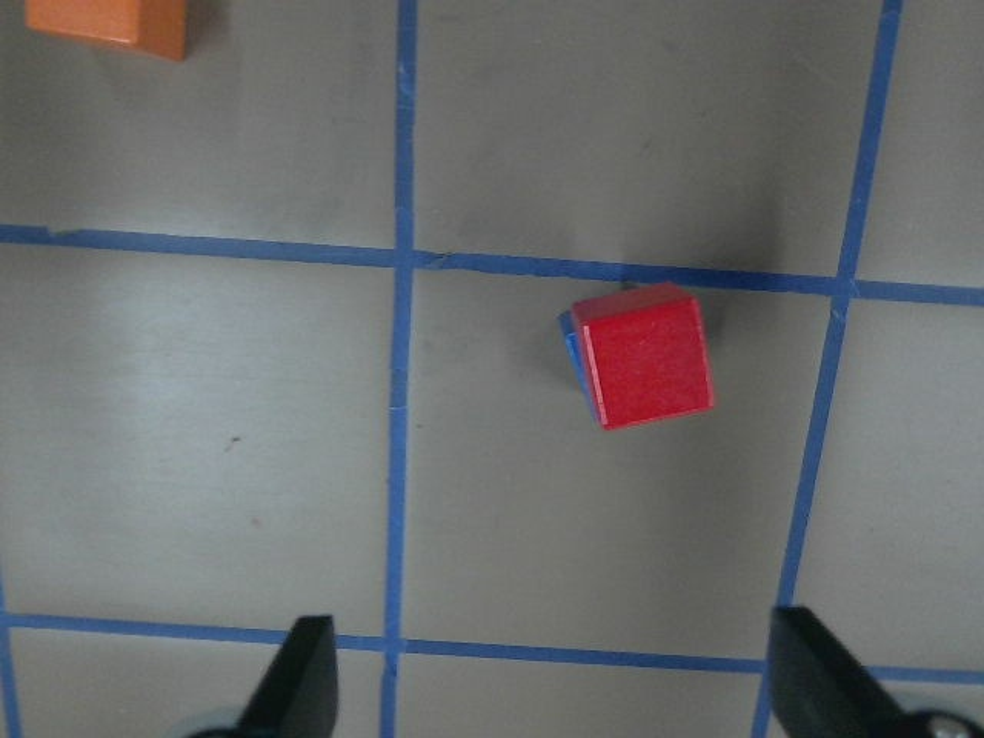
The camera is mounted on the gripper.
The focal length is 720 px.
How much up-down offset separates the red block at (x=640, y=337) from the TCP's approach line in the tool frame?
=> Up by 5.5 cm.
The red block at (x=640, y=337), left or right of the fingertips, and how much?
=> Right by 4.8 cm.
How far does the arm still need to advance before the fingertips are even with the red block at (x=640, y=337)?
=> 14.7 cm.
